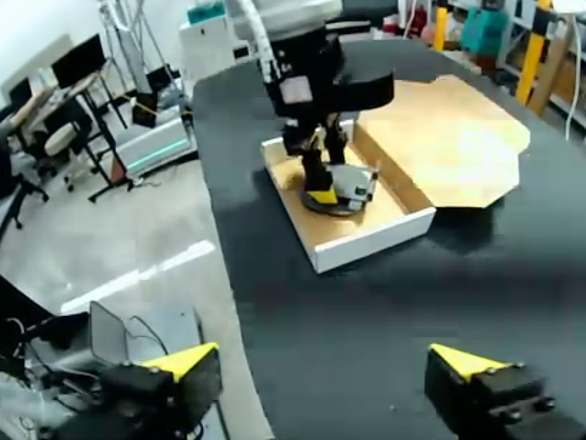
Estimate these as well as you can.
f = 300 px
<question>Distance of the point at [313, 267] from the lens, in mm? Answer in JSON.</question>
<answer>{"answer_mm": 321}</answer>
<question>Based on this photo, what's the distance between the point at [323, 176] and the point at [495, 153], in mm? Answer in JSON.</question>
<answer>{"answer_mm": 217}</answer>
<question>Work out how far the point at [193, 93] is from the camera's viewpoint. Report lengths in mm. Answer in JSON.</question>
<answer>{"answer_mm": 685}</answer>
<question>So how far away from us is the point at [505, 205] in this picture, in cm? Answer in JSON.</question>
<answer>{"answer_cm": 33.9}</answer>
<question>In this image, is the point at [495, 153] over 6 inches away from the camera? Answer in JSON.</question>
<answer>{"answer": true}</answer>
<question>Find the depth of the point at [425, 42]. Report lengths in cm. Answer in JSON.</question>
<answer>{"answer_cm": 270.3}</answer>
